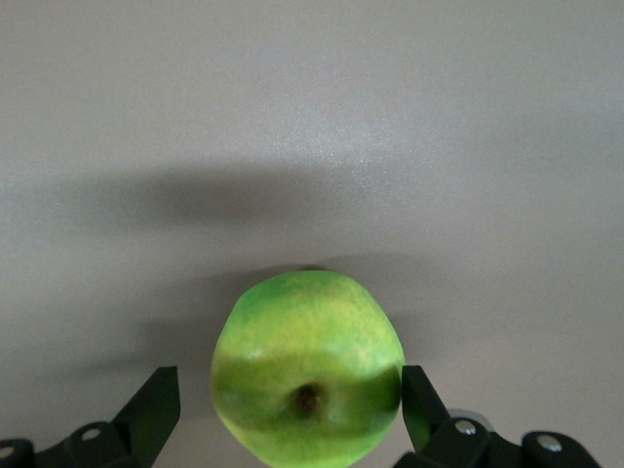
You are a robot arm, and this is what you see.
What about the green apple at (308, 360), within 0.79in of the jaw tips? No
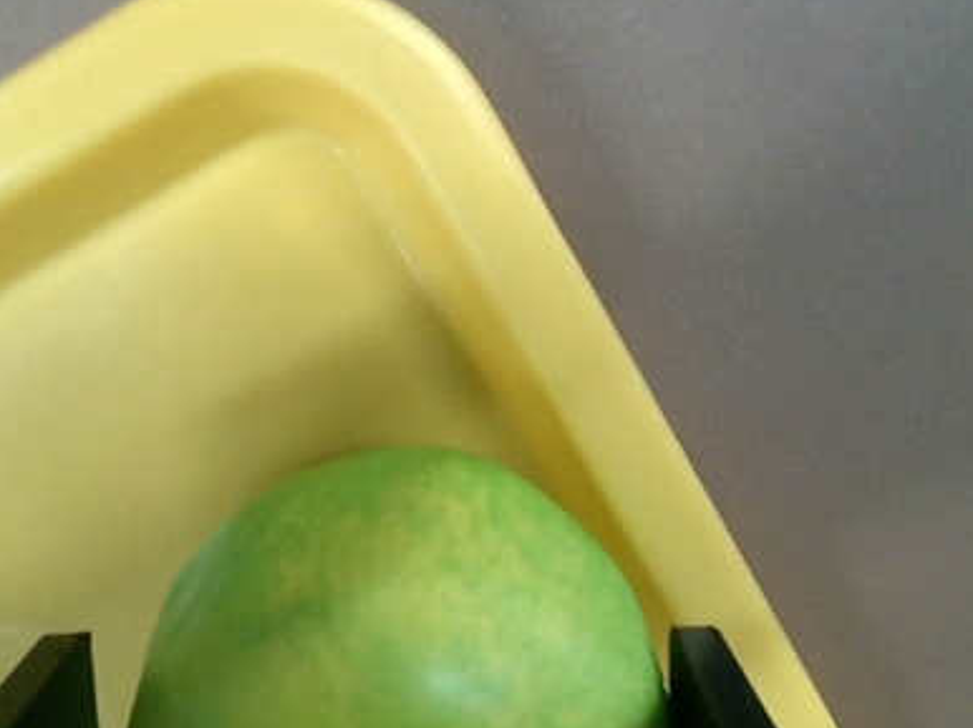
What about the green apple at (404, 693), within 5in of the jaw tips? Yes
